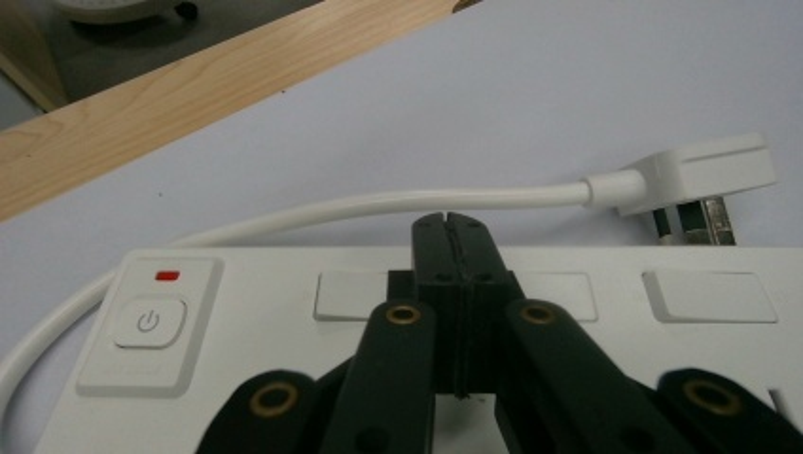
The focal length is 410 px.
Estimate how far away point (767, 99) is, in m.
0.178
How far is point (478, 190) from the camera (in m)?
0.129
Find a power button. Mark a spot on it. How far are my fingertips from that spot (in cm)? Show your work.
Where the fingertips would meet: pixel (436, 254), depth: about 11.4 cm
Power button: pixel (152, 316), depth: about 10.9 cm
Ahead = object depth - fingertip depth = 10.9 - 11.4 = -0.5 cm
Right of the fingertips: about -7.6 cm
Down from the fingertips: about 1.6 cm
Distance = sqrt(ahead^2 + right^2 + down^2) = sqrt((-0.5)^2 + (-7.6)^2 + 1.6^2) = 7.8 cm
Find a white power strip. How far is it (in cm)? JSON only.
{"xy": [216, 316], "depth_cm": 11.1}
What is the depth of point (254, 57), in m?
0.251
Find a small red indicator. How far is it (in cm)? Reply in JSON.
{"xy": [169, 275], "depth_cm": 11.6}
